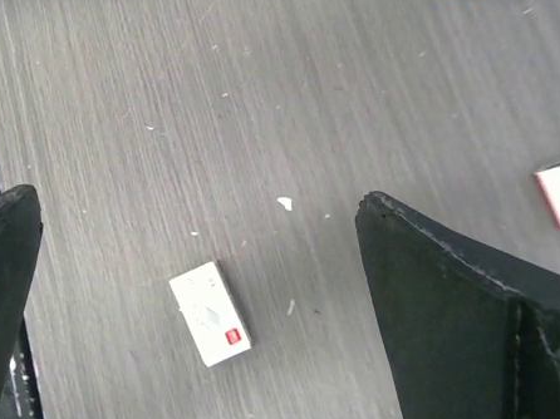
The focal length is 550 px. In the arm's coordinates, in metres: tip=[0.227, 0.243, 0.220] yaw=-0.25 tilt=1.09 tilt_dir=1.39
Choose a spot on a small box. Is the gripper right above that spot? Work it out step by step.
Small box: pixel (201, 294)
Going straight down, the gripper lands at: (247, 230)
Error right in the picture: about -0.028 m
Error up in the picture: about -0.039 m
Picture right, in the arm's axes = (cos(yaw), sin(yaw)) = (cos(-0.25), sin(-0.25)) = (0.969, -0.247)
Picture up, in the arm's axes = (-sin(yaw), cos(yaw)) = (0.247, 0.969)
Move = error right * picture right + error up * picture up = -0.028 * (0.969, -0.247) + (-0.039) * (0.247, 0.969) = (-0.037, -0.031) m
Target = tip + move = (0.227, 0.243) + (-0.037, -0.031) = (0.190, 0.212) m
Distance to move = sqrt((-0.037)^2 + (-0.031)^2) = 0.048 m
Lined up (within 0.02 m)? 0.048 >= 0.02, so no
